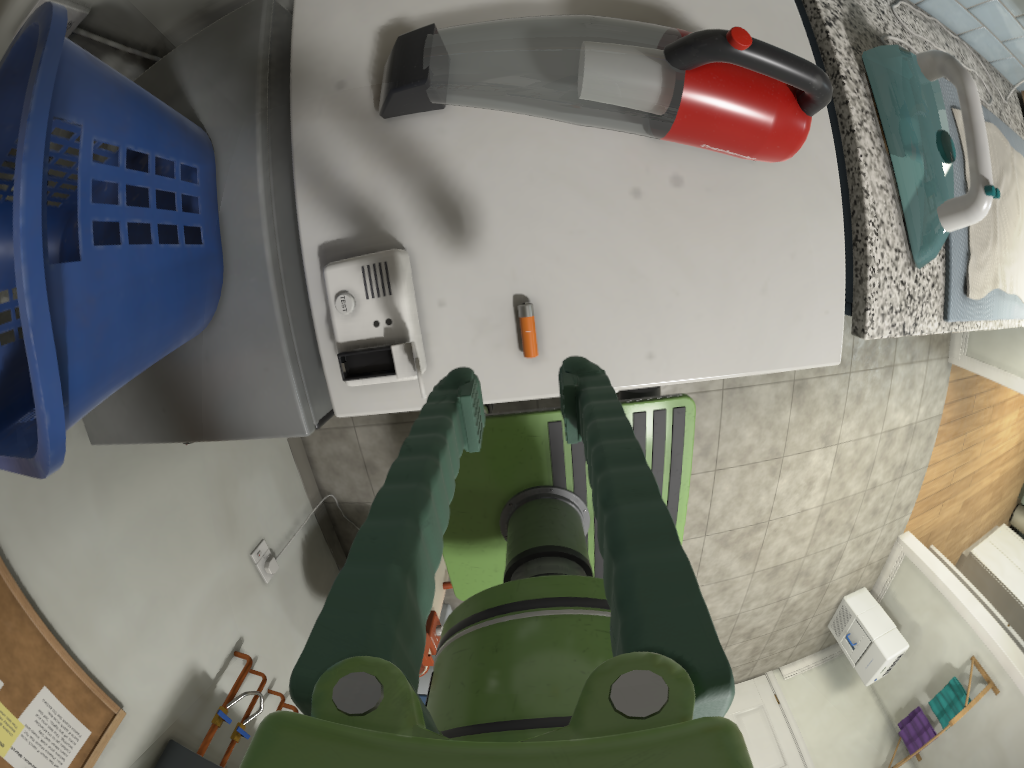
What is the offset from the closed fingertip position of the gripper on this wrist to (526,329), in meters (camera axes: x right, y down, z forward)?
(0.008, -0.057, 0.118)

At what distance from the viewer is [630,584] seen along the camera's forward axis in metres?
0.073

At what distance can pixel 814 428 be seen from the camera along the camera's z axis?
1.292 metres

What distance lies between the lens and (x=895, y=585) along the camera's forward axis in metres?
1.435

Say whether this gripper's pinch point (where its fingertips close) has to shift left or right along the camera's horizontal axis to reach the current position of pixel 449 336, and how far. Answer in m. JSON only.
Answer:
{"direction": "left", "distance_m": 0.065}

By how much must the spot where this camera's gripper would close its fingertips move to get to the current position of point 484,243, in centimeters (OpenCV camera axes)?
(-3.0, -13.5, 10.9)

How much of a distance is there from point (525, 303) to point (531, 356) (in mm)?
48

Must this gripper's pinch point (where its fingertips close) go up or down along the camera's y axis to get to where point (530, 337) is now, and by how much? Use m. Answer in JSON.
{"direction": "up", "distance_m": 0.050}

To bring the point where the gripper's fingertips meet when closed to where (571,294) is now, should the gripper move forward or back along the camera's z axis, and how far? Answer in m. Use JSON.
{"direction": "forward", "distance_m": 0.121}

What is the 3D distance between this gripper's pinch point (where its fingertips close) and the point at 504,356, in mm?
146

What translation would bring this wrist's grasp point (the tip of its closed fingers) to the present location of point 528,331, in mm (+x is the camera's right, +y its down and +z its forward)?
(9, -55, 118)

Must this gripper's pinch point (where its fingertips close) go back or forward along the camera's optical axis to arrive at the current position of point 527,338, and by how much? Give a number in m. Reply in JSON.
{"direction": "forward", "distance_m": 0.121}

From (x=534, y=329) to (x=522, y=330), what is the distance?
1.1 centimetres

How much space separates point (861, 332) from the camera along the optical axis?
0.346 meters

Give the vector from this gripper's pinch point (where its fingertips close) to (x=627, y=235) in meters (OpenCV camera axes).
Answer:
(0.101, -0.144, 0.102)

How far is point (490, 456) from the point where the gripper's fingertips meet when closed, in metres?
0.567

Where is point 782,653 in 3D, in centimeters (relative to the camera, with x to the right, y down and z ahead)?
(184.9, 184.2, 180.4)

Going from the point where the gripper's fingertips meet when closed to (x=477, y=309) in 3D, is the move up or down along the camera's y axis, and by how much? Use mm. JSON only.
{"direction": "up", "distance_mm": 77}

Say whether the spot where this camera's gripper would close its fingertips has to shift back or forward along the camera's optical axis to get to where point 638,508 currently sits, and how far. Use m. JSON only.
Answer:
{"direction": "back", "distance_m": 0.136}
